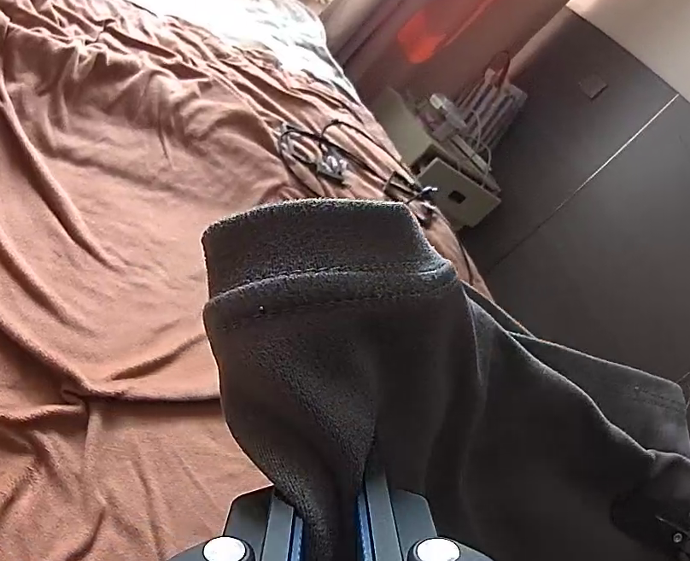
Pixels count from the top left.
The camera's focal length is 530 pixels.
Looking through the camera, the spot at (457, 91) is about 185.6 cm away.
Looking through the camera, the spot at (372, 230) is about 11.3 cm away.
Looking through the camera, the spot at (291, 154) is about 69.7 cm away.
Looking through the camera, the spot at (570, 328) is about 161.1 cm away.
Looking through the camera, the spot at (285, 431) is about 10.1 cm away.
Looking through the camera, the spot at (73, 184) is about 43.6 cm away.
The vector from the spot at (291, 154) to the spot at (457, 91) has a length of 136.9 cm.
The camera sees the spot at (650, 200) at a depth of 149.5 cm.
